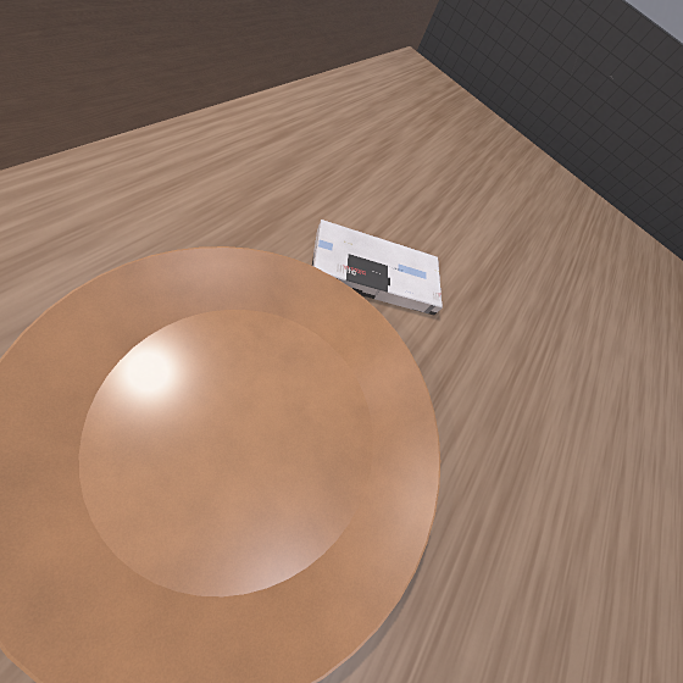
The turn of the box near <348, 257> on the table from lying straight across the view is 4°.
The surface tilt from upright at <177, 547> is 90°.
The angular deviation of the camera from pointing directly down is 34°.
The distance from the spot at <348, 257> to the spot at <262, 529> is 19.6 cm.
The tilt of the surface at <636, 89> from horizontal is 90°.
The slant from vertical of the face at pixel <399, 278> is 90°.
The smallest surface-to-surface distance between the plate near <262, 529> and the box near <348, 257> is 1.3 cm.
